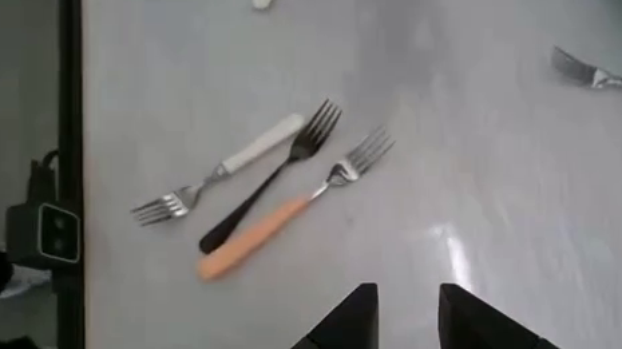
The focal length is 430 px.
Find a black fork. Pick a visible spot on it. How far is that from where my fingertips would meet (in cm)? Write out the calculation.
Where the fingertips would meet: pixel (407, 303), depth ≈ 10.9 cm
Black fork: pixel (317, 130), depth ≈ 40.2 cm
Ahead = object depth − fingertip depth = 40.2 − 10.9 = 29.3 cm
Right of the fingertips ≈ -5.6 cm
Down from the fingertips ≈ -11.2 cm
Total distance = √(ahead² + right² + down²) = √(29.3² + (-5.6)² + (-11.2)²) = 31.9 cm
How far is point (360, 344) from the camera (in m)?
0.072
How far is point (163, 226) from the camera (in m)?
0.381
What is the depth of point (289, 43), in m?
0.430
